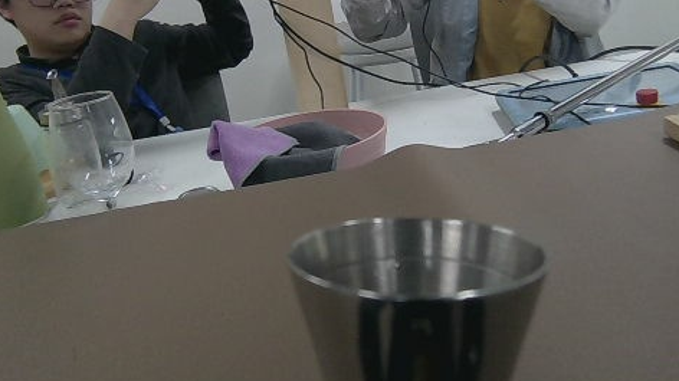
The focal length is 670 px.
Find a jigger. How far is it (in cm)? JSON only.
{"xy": [419, 305], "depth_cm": 9.9}
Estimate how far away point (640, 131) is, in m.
0.603
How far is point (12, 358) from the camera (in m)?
0.394
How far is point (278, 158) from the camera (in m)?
0.697
